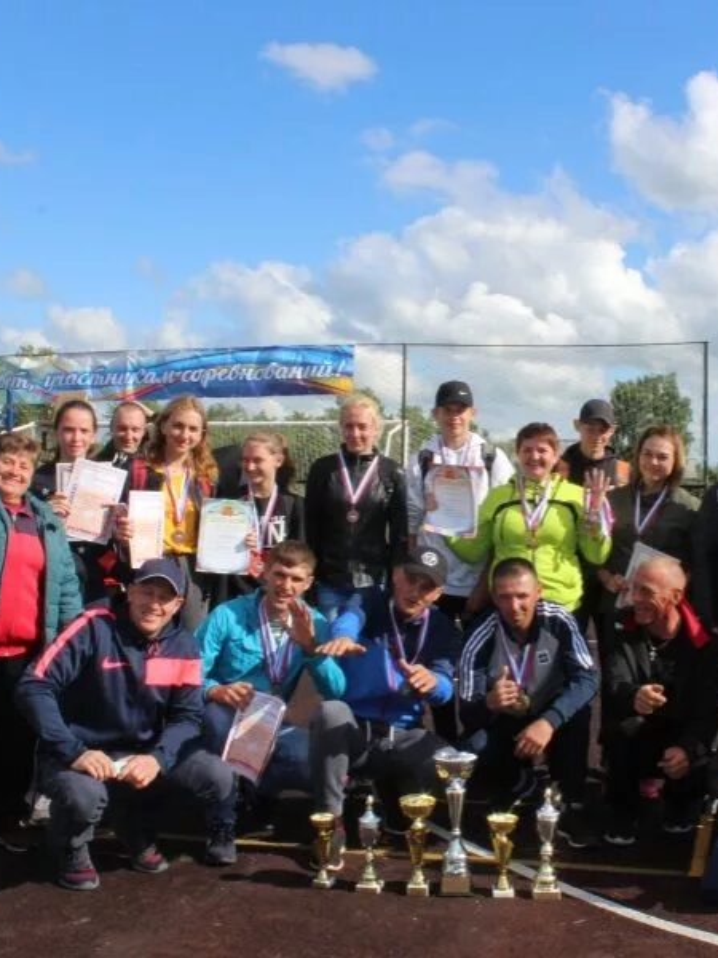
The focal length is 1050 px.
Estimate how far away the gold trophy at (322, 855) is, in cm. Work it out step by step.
Edge pixels: (322, 812), (322, 889)
True size ~ 32.2 cm
Size in the image = 889 - 812 = 77 px
Distance = focal length * true size / size in the image = 1050 * 32.2 / 77 = 439.1 cm
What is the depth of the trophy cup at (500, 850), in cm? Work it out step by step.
Edge pixels: (502, 812), (502, 899)
True size ~ 36.6 cm
Size in the image = 899 - 812 = 87 px
Distance = focal length * true size / size in the image = 1050 * 36.6 / 87 = 441.7 cm
